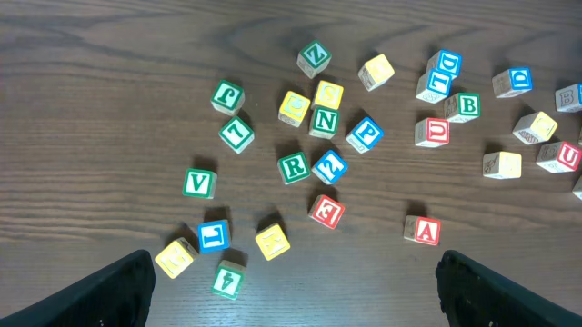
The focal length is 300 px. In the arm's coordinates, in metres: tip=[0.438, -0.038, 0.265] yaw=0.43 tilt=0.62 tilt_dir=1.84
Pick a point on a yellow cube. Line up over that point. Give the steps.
Yellow cube: pixel (271, 240)
Where the gripper would land: (266, 227)
Gap right in the image: about 0.005 m
Gap up in the image: about -0.015 m
Image right, in the arm's axes = (cos(yaw), sin(yaw)) = (cos(0.43), sin(0.43)) = (0.909, 0.417)
Image up, in the arm's axes = (-sin(yaw), cos(yaw)) = (-0.417, 0.909)
Move = gap right * image right + gap up * image up = 0.005 * (0.909, 0.417) + (-0.015) * (-0.417, 0.909) = (0.011, -0.012) m
Goal = tip + move = (0.438, -0.038) + (0.011, -0.012) = (0.449, -0.050) m
Length of the move = sqrt(0.011^2 + (-0.012)^2) = 0.016 m
Lined up before the move (within 0.02 m)? 0.016 < 0.02, so yes
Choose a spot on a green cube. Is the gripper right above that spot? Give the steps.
Green cube: pixel (294, 167)
Where the gripper would land: (266, 227)
Gap right in the image: about 0.030 m
Gap up in the image: about 0.068 m
Image right, in the arm's axes = (cos(yaw), sin(yaw)) = (cos(0.43), sin(0.43)) = (0.909, 0.417)
Image up, in the arm's axes = (-sin(yaw), cos(yaw)) = (-0.417, 0.909)
Move = gap right * image right + gap up * image up = 0.030 * (0.909, 0.417) + 0.068 * (-0.417, 0.909) = (-0.001, 0.074) m
Goal = tip + move = (0.438, -0.038) + (-0.001, 0.074) = (0.437, 0.036) m
Length of the move = sqrt((-0.001)^2 + 0.074^2) = 0.074 m
Lined up (within 0.02 m)? 0.074 >= 0.02, so no
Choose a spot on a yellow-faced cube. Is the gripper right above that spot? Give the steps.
Yellow-faced cube: pixel (330, 91)
Where the gripper would land: (266, 227)
Gap right in the image: about 0.073 m
Gap up in the image: about 0.162 m
Image right, in the arm's axes = (cos(yaw), sin(yaw)) = (cos(0.43), sin(0.43)) = (0.909, 0.417)
Image up, in the arm's axes = (-sin(yaw), cos(yaw)) = (-0.417, 0.909)
Move = gap right * image right + gap up * image up = 0.073 * (0.909, 0.417) + 0.162 * (-0.417, 0.909) = (-0.001, 0.178) m
Goal = tip + move = (0.438, -0.038) + (-0.001, 0.178) = (0.437, 0.140) m
Length of the move = sqrt((-0.001)^2 + 0.178^2) = 0.178 m
Lined up (within 0.02 m)? 0.178 >= 0.02, so no
